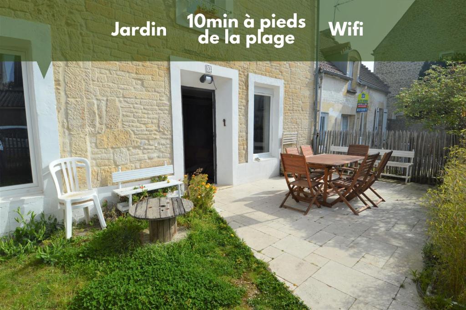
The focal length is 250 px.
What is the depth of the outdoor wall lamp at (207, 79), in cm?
558.2
